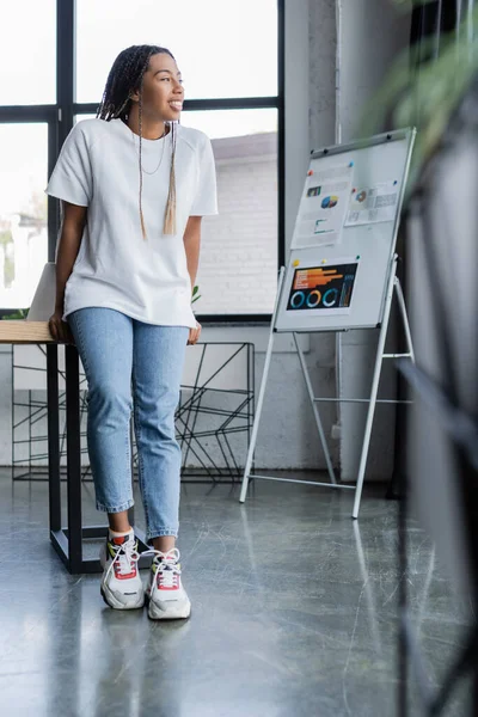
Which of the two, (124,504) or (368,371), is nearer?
(124,504)

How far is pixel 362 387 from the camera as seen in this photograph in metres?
3.99

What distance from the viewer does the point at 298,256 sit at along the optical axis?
12.1ft

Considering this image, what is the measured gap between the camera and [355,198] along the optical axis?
141 inches

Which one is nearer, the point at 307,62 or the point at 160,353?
the point at 160,353

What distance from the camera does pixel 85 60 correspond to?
15.4 ft

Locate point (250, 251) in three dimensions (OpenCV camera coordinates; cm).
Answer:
(6, -58, 460)

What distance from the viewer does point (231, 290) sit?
181 inches

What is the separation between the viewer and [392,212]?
3.41 metres

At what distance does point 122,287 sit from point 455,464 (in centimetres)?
157

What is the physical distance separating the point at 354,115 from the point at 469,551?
385 cm

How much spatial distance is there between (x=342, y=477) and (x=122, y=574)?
219 centimetres

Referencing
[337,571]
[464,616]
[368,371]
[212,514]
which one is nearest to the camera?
[464,616]

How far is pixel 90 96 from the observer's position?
467 cm

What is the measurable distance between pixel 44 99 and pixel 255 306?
1.64 m

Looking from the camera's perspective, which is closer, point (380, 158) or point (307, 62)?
point (380, 158)

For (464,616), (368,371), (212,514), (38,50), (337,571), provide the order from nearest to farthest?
(464,616) → (337,571) → (212,514) → (368,371) → (38,50)

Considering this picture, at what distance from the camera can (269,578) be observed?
221cm

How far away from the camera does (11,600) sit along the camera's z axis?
200cm

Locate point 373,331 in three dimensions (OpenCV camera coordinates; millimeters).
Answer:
(635, -127, 3986)

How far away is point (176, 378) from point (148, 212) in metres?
0.40

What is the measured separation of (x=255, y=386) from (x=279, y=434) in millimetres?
286

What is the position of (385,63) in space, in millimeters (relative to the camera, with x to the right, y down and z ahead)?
(700, -1408, 4035)
